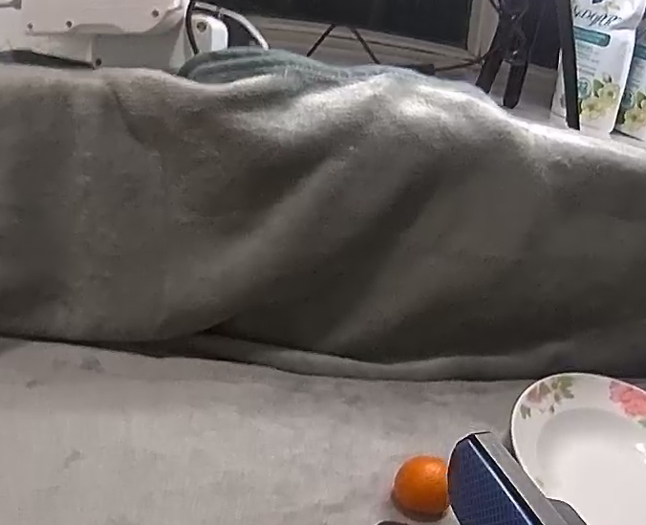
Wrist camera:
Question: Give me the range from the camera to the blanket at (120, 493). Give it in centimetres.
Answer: Approx. 29.4 centimetres

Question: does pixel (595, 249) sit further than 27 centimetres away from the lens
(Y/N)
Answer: Y

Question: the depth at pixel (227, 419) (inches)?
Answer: Approx. 14.5 inches

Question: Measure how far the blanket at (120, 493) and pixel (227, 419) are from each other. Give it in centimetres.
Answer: Approx. 9.3 centimetres

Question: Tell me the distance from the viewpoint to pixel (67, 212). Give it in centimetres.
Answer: Approx. 37.5 centimetres

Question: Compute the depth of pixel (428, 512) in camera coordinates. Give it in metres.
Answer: Approx. 0.315 metres

